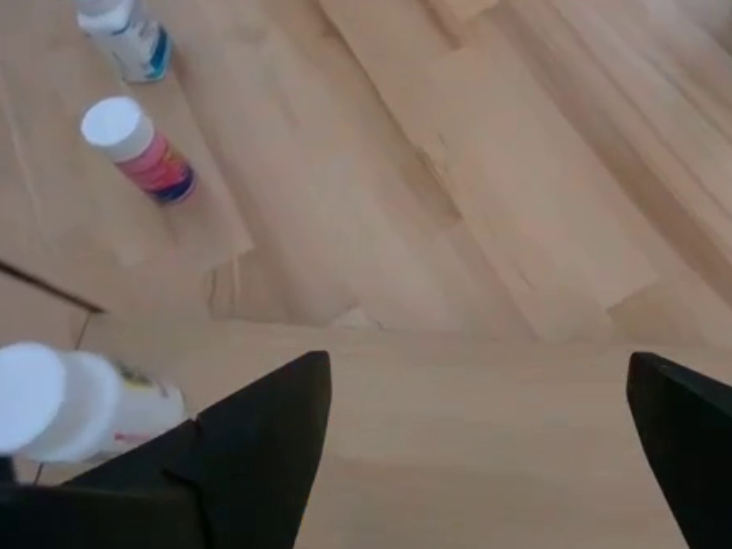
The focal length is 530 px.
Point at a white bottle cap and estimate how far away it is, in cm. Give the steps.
Location: (15, 385)
Endpoints: (9, 346), (9, 454)
Span in pixels = 454 - 346 = 108 px
Real span ~ 4.3 cm
Depth = focal length * real span / span in pixels = 530 * 4.3 / 108 = 21.1 cm
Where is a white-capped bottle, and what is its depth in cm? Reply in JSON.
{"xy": [128, 33], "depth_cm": 39.8}
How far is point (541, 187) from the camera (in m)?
0.385
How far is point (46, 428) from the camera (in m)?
0.207
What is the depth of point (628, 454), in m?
0.275
